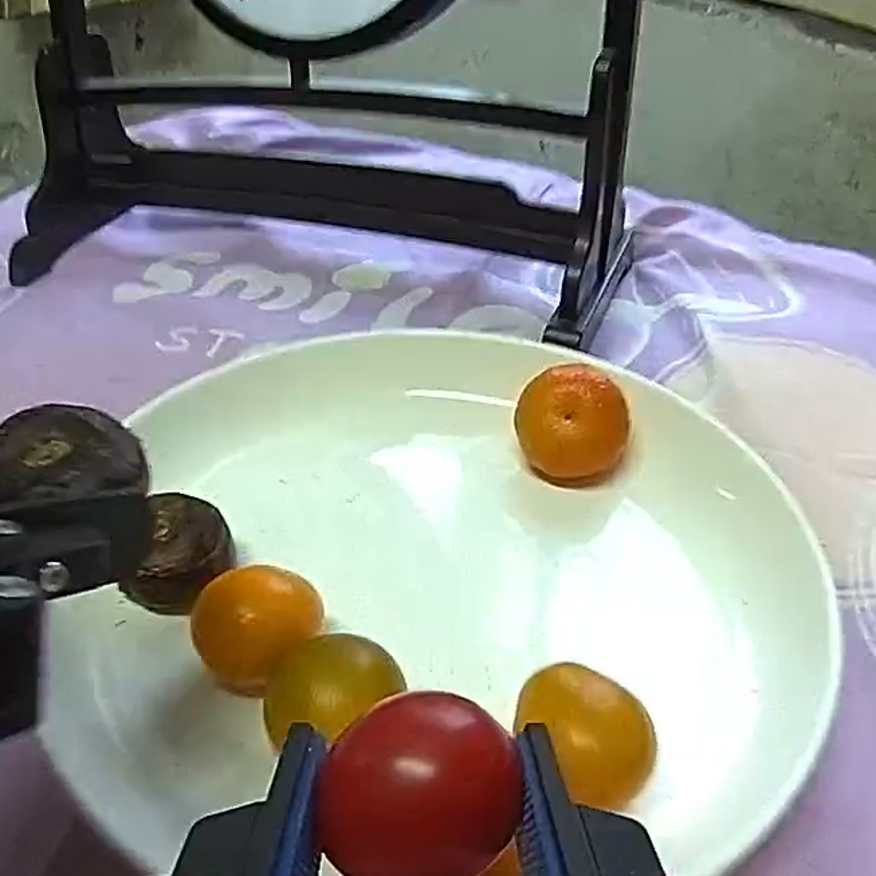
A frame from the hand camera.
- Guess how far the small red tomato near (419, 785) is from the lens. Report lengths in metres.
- 0.102 m
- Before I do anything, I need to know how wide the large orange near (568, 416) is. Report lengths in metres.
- 0.043 m
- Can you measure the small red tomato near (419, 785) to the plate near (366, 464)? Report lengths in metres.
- 0.228 m
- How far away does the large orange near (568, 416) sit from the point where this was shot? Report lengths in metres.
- 0.299 m
